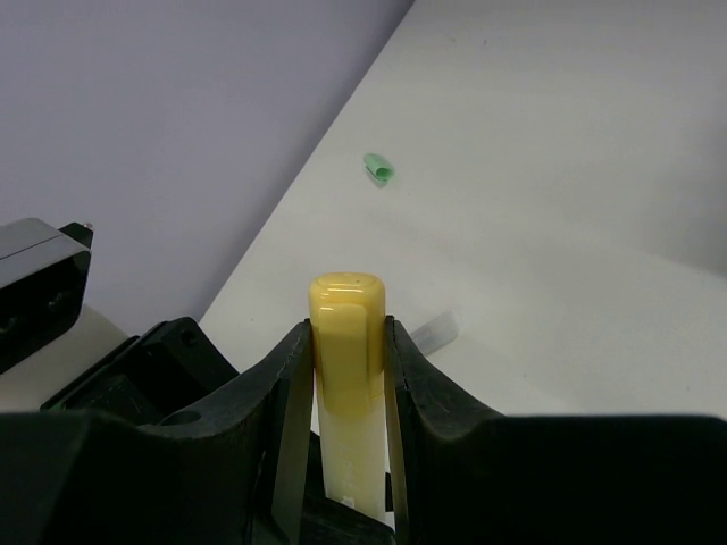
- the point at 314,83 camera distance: 63.1 centimetres
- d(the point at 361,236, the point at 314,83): 27.1 centimetres
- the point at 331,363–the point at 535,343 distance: 23.6 centimetres
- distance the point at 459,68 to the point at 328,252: 26.6 centimetres
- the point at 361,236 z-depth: 50.2 centimetres
